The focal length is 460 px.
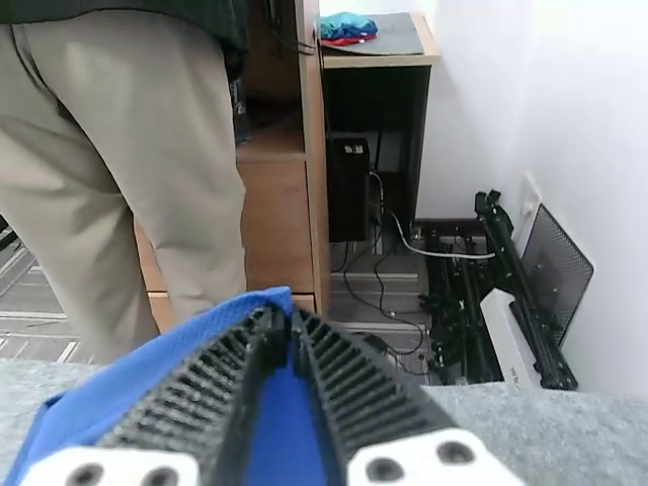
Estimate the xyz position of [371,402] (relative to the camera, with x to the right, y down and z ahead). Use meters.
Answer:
(0.010, 0.033, 0.091)

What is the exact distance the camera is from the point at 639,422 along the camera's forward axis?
30.7cm

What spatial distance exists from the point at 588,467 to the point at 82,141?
0.601m

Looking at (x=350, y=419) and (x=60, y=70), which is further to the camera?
(x=60, y=70)

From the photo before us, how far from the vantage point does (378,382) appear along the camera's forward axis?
3.78 inches

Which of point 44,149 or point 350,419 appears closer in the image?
point 350,419

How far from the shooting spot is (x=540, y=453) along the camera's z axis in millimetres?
299

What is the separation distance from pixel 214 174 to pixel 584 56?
26.38 inches

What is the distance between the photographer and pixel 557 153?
2.961 feet

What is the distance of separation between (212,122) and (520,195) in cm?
80.4

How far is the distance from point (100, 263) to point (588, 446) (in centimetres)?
60.4

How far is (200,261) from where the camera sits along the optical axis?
25.55 inches

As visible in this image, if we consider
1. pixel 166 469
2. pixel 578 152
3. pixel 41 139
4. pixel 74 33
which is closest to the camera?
pixel 166 469

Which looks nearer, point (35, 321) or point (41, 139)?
point (41, 139)

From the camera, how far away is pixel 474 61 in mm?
1037

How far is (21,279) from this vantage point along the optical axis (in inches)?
53.02

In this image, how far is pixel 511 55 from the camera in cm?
101.1

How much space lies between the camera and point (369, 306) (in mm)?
1199

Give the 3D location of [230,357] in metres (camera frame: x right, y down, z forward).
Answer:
(-0.019, 0.027, 0.102)

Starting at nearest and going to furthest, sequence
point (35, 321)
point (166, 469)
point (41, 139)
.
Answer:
point (166, 469), point (41, 139), point (35, 321)

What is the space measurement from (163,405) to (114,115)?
488 mm

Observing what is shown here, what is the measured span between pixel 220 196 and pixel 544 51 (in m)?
0.755

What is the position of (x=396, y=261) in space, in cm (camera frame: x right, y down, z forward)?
(22.4, 7.0, 131.8)
